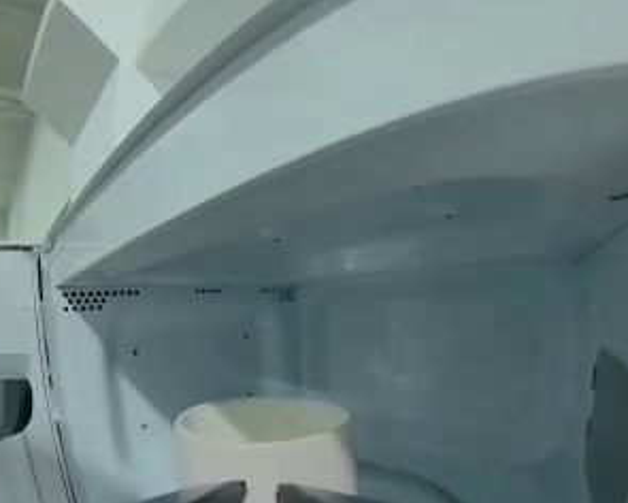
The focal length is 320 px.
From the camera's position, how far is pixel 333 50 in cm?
5.3

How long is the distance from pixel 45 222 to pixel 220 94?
1.887 metres

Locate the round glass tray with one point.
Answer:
(433,484)

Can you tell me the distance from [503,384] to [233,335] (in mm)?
260

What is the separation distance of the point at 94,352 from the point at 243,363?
167 mm

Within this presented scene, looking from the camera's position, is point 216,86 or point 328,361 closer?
point 216,86

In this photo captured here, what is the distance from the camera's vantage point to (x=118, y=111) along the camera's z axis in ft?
1.812

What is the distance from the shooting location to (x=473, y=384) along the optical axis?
0.255 meters

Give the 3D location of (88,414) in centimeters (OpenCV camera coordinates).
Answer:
(-16.4, 11.3, 17.7)

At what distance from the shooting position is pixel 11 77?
6.690ft

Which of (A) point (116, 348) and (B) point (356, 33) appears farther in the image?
(A) point (116, 348)

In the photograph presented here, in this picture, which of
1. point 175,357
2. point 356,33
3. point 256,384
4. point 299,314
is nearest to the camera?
point 356,33

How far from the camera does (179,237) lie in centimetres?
10.7

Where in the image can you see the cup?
[260,433]

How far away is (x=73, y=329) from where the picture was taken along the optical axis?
0.181 m

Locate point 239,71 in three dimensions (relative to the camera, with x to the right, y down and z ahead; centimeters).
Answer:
(-1.5, -3.9, 6.7)

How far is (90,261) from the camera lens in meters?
0.126

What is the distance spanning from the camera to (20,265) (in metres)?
0.165

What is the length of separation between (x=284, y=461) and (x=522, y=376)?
227 mm
